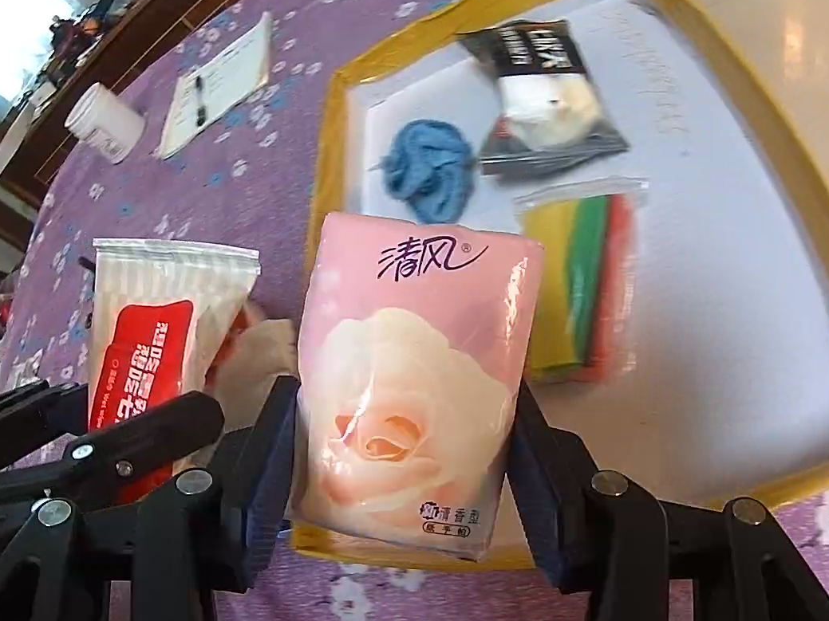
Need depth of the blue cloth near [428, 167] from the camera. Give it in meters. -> 0.250 m
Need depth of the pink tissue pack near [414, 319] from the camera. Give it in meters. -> 0.105 m
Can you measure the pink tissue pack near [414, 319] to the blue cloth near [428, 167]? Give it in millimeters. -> 158 mm
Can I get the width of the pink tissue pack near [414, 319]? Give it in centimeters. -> 4.9 cm
